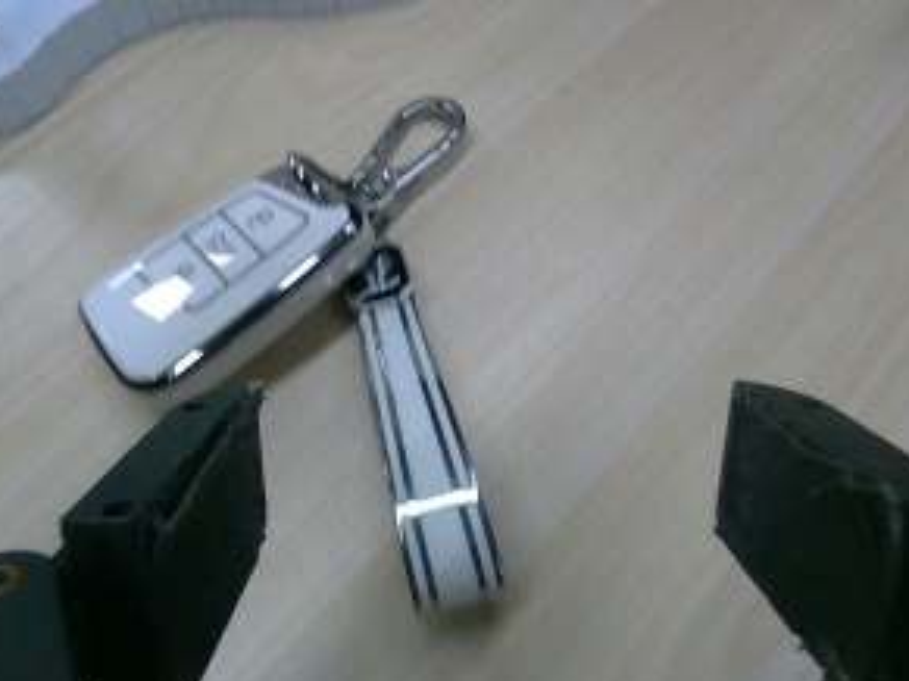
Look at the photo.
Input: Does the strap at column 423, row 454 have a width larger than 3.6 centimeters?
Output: No
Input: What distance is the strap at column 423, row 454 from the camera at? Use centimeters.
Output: 13.6 centimeters
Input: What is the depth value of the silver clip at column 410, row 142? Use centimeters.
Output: 19.6 centimeters
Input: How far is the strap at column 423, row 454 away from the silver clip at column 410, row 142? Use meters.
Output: 0.103 meters
